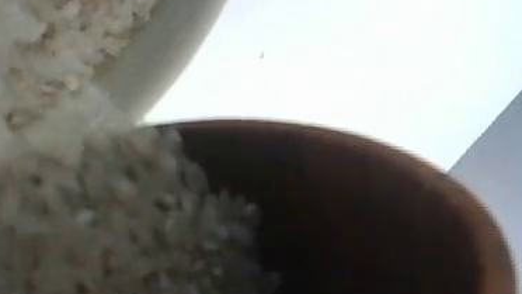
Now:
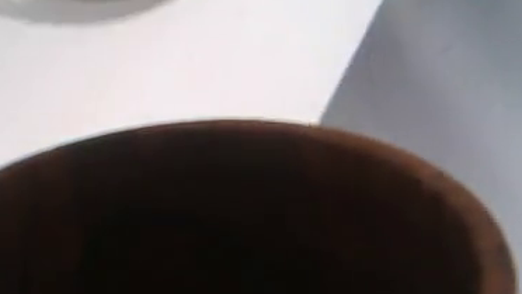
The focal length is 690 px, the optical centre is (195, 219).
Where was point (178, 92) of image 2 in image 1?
[388, 34]
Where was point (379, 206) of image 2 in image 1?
moved
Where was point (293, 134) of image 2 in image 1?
moved
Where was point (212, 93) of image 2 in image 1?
[417, 46]
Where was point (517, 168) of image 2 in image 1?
out of view
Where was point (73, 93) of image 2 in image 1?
[293, 6]
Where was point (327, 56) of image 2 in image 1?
out of view
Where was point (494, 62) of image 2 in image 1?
out of view
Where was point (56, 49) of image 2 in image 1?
out of view
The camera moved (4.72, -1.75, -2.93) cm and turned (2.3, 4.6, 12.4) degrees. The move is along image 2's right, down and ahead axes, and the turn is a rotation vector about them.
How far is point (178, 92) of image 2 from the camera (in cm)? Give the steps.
In image 1: (388, 34)
Lens distortion: small
With the camera's turn undone = (388, 34) rotated by (-2.3, -4.6, -12.4) degrees = (288, 36)
Disparity in x = 288 − 178 = 110 px
Pixels from centre = 288 − 195 = 93 px
Depth = (focal length × move right − pixels from centre × move ahead) / disparity = (690 × 4.72 − 93 × (-2.93)) / 110 = (3256.8 − (-272.49)) / 110 = 3529.29 / 110 = 32.1 cm
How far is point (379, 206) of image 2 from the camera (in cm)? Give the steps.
In image 1: it moved, so can't triangulate
Depth ≈ 9.8 cm
